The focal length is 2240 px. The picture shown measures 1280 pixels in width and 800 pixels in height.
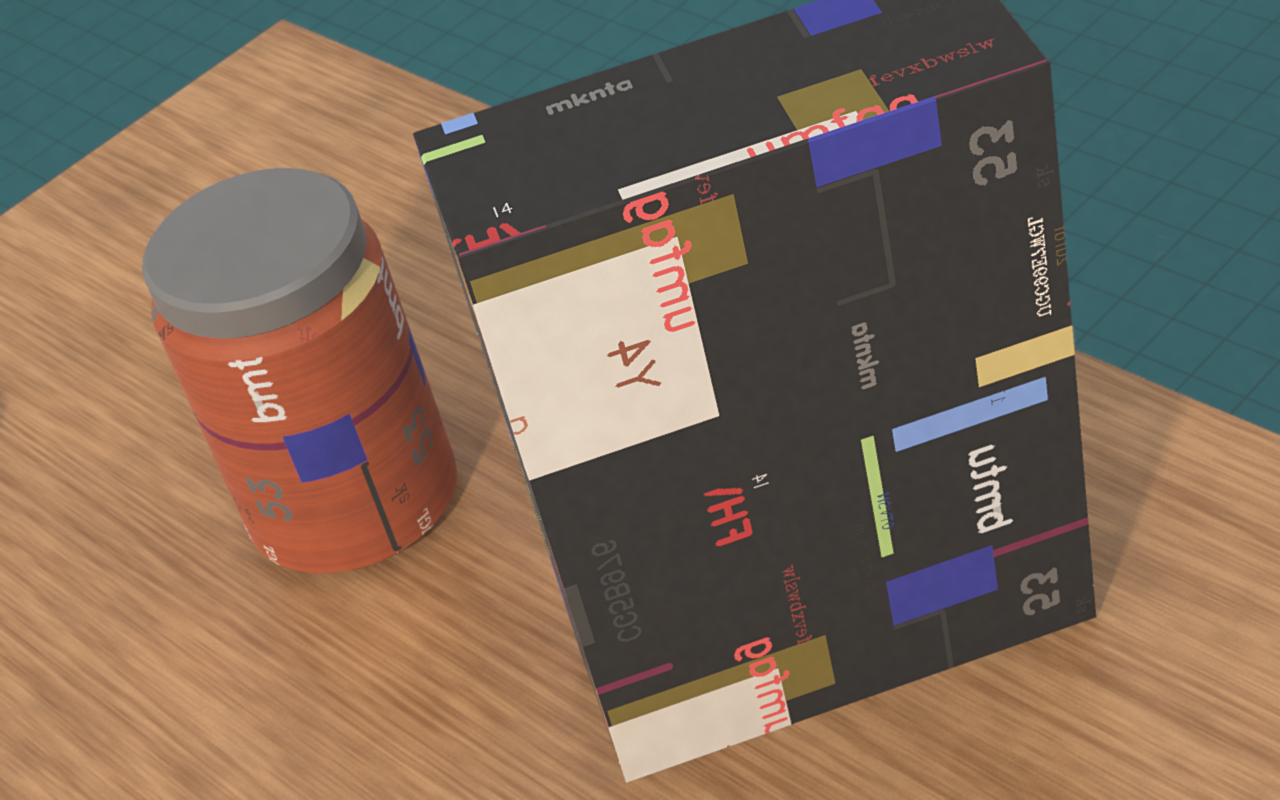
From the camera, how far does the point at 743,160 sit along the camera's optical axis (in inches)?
22.17

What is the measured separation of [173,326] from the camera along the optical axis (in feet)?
2.400

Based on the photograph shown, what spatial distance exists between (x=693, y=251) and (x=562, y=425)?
0.062 metres

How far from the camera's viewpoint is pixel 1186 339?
208.4cm

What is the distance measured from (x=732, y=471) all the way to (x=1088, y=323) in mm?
1551

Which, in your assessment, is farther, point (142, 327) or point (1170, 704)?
point (142, 327)

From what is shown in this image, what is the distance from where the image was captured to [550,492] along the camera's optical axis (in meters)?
0.615

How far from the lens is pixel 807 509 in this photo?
0.647 metres

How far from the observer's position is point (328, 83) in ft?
3.372

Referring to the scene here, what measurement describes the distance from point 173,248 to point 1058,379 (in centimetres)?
29.2

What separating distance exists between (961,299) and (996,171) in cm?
4.1

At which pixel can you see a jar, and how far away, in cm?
(300, 368), 72.4 cm

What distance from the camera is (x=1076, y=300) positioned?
2.152 metres

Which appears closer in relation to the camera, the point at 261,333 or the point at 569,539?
the point at 569,539

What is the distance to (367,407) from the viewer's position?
0.747 m

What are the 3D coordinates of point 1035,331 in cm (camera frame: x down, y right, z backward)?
(-1.9, 11.1, -62.7)

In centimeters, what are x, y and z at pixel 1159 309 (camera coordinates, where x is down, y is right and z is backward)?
(-8.6, 49.2, -212.0)

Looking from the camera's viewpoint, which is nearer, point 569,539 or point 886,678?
point 569,539
